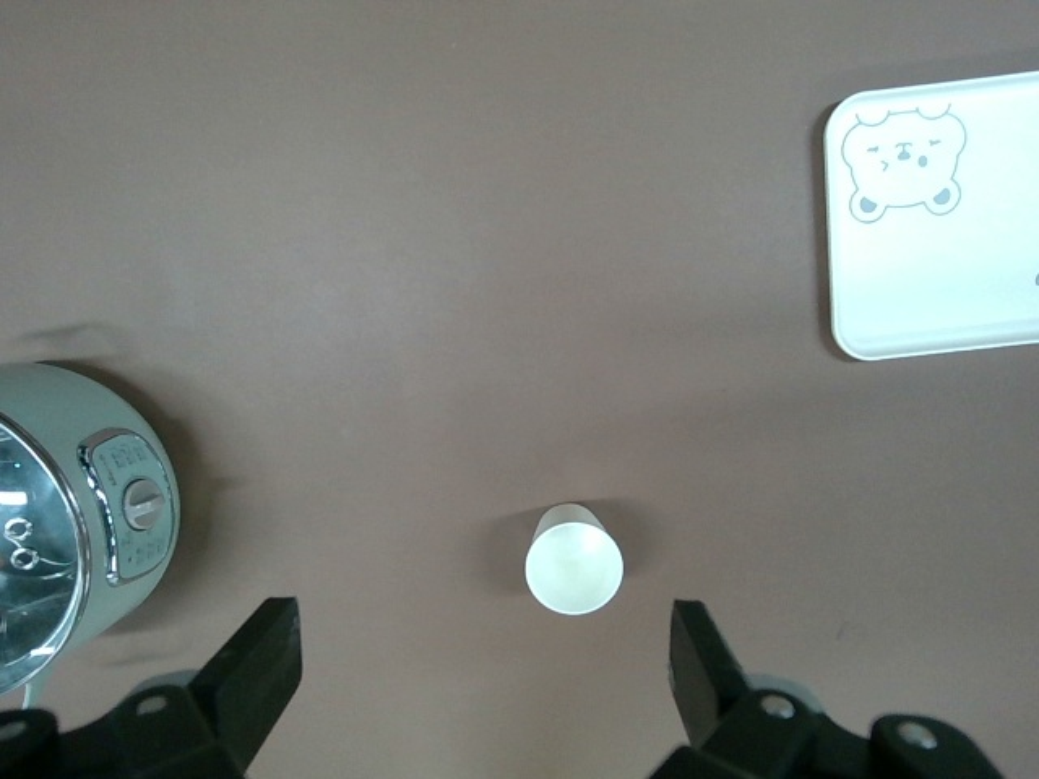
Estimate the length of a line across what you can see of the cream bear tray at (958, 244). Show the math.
Real span: about 22.3 cm
Opposite edges: (929, 85), (940, 353)
Apparent span = sqrt((940 - 929)^2 + (353 - 85)^2) = 268 px
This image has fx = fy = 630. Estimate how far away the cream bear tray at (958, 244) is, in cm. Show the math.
Depth = focal length * real span / apparent span = 630 * 22.3 / 268 = 52.4 cm
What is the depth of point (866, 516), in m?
0.569
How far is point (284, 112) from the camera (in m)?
0.530
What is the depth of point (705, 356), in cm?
55.2
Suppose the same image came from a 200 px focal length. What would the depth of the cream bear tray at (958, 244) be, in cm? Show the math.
Depth = focal length * real span / apparent span = 200 * 22.3 / 268 = 16.6 cm
